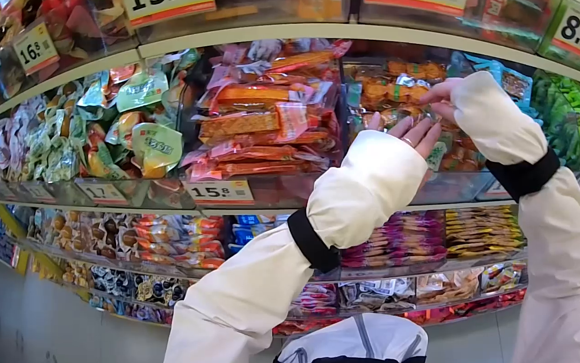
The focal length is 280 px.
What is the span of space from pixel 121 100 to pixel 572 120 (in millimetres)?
758

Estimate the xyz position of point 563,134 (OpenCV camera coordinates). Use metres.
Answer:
(0.512, -0.093, 0.340)

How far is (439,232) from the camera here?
493 mm

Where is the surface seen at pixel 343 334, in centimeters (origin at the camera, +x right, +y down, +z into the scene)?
(9.2, 29.7, 48.0)

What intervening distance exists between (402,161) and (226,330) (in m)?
0.252

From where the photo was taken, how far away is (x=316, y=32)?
390mm

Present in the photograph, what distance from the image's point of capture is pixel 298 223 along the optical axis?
0.271 metres

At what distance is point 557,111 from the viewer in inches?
13.75

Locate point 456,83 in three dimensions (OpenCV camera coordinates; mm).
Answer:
(177, -108, 254)

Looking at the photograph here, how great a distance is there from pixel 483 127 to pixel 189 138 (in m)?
0.362

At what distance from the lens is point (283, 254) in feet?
0.866

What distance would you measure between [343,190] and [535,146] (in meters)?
0.200

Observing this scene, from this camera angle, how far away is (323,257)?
10.25 inches

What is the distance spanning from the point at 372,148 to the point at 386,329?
383mm

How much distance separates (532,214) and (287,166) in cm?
28.2

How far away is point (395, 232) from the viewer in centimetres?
50.1

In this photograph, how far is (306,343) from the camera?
46.4cm

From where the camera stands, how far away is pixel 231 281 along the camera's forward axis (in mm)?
276
